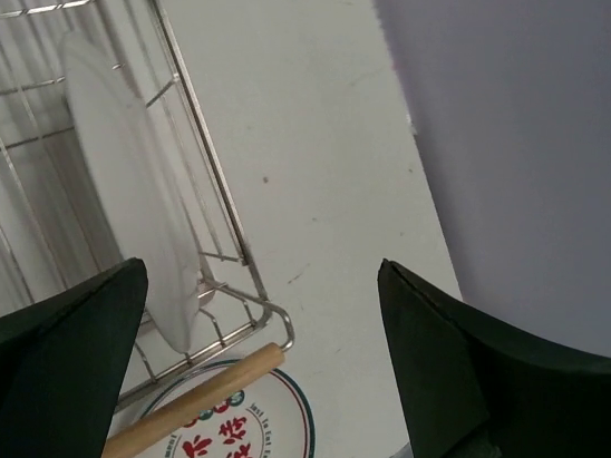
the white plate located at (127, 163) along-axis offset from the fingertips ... 0.06 m.
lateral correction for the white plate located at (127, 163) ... Left.
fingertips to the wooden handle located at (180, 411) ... 0.13 m.
